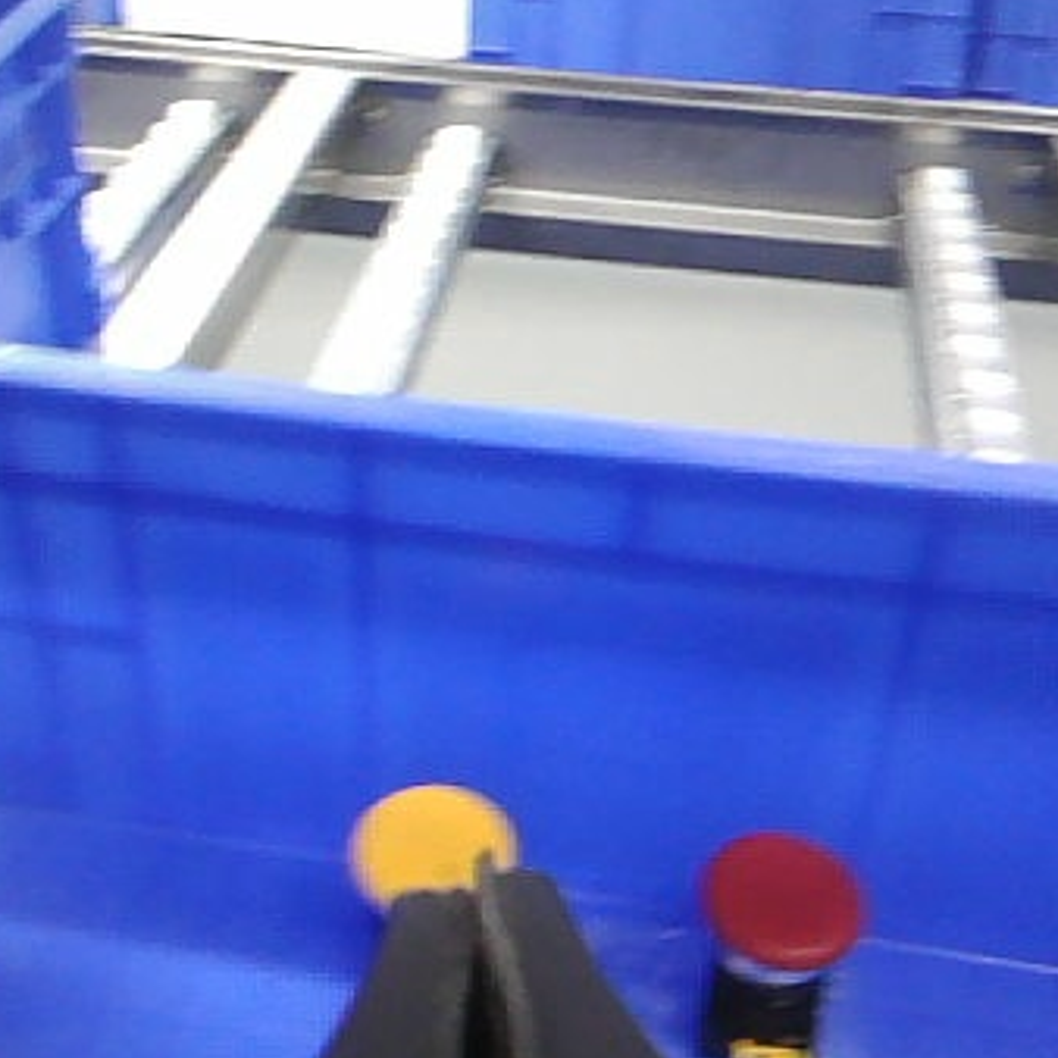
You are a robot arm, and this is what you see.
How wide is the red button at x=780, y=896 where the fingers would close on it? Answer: 1.4 in.
